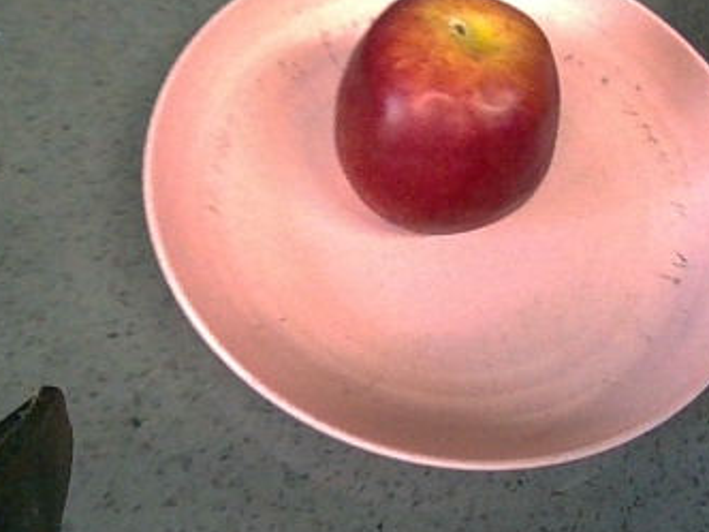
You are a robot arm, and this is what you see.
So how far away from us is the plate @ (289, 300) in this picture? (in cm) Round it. 30 centimeters.
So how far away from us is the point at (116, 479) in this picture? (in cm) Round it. 27 centimeters.
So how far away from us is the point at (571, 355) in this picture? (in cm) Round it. 30 centimeters.
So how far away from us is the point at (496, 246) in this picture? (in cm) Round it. 32 centimeters.
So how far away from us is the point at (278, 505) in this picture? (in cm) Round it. 27 centimeters.
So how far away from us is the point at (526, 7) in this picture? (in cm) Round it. 37 centimeters.
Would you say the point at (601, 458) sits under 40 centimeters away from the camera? Yes.
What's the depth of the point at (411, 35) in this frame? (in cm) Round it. 28 centimeters.
